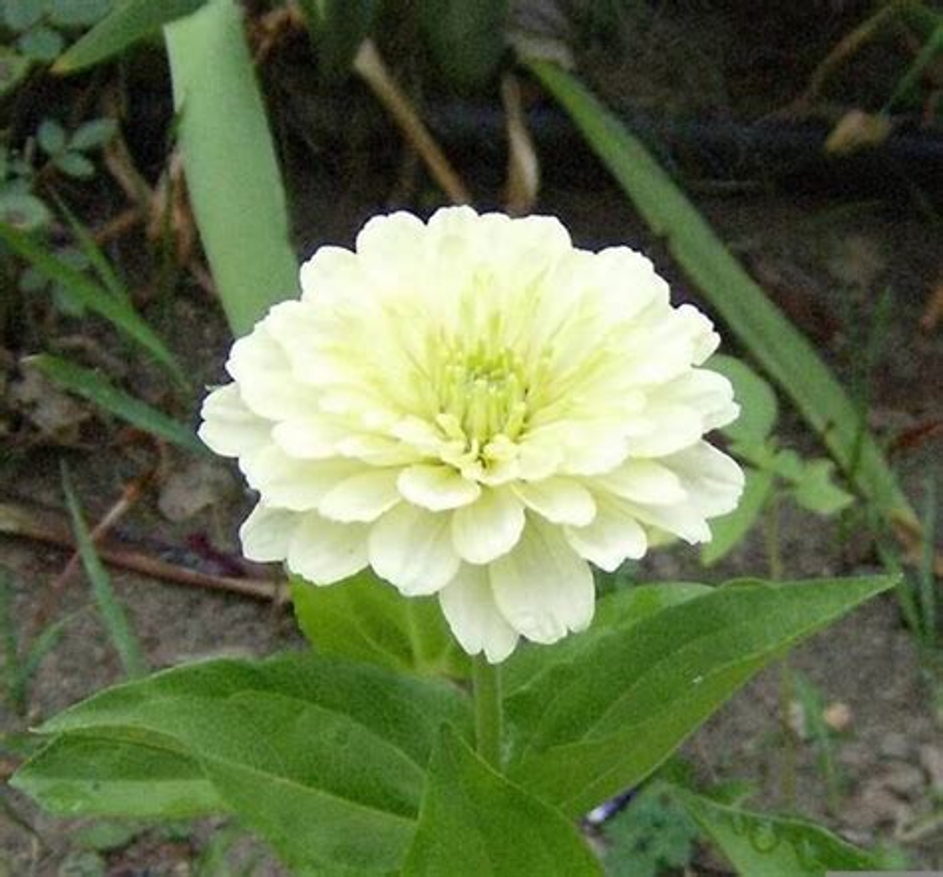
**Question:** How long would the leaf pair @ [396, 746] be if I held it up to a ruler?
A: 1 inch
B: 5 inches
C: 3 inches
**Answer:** B: 5 inches

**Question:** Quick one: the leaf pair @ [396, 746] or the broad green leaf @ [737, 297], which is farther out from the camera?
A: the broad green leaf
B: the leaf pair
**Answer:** A: the broad green leaf

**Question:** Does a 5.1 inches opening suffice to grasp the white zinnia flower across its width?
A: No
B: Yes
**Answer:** B: Yes

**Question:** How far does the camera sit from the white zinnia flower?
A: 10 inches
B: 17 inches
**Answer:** B: 17 inches

